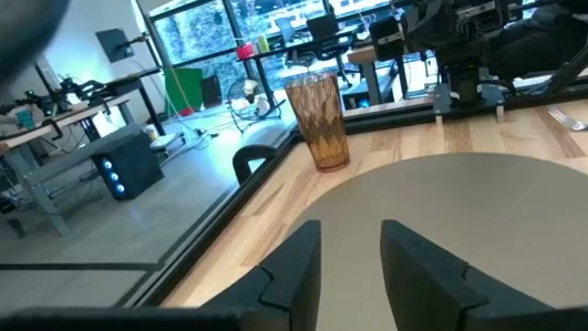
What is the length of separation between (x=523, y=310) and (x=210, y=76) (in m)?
5.441

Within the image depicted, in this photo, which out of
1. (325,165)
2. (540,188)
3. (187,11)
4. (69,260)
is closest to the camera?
(540,188)

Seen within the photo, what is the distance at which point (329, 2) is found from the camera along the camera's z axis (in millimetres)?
4305

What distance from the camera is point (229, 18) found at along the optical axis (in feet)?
15.871

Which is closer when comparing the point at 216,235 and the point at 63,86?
the point at 216,235

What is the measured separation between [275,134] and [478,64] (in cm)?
317.9

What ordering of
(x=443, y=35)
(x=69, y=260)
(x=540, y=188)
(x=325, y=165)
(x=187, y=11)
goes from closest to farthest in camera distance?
(x=540, y=188) < (x=443, y=35) < (x=325, y=165) < (x=69, y=260) < (x=187, y=11)

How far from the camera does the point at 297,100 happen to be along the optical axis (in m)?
0.597

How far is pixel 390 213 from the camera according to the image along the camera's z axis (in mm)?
446

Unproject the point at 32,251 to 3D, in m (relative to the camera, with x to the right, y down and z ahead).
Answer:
(-2.066, 0.688, 2.957)

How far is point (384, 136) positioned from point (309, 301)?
64.6 centimetres

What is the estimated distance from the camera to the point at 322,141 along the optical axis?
611 millimetres

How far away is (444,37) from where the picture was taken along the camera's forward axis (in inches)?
19.73

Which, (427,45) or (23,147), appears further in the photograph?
(23,147)

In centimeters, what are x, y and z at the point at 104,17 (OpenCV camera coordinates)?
(-224.3, -176.5, 446.5)

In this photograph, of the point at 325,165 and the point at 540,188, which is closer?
the point at 540,188

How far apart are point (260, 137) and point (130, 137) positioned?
4.048ft

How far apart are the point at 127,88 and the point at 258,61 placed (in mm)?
1452

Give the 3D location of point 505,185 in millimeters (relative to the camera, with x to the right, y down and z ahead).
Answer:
(261, 24, 421)

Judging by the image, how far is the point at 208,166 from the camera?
3551mm

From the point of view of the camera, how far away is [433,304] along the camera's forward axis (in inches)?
2.61

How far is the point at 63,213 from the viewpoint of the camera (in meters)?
3.628

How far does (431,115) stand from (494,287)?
2.219 ft
